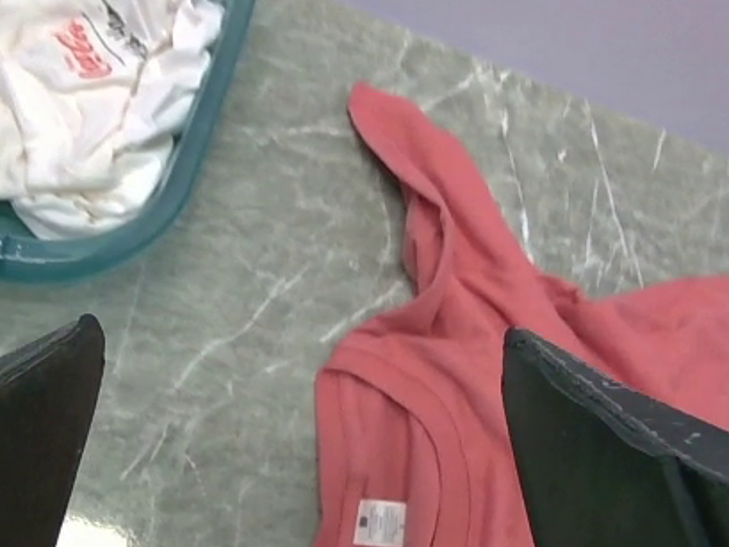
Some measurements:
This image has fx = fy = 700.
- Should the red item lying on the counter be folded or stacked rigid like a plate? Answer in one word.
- Folded
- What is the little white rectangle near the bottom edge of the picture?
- It is a clothing label attached to the inside of a red garment.
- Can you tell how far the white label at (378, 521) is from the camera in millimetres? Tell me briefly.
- Looking through the camera, the white label at (378, 521) is about 411 millimetres away.
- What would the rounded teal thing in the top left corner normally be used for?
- It is a container, normally used for holding or carrying things such as laundry.
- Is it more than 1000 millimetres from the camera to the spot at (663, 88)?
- nope
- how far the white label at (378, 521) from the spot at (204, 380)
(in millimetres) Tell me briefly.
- The estimated distance from the spot at (204, 380) to the white label at (378, 521) is 132 millimetres.
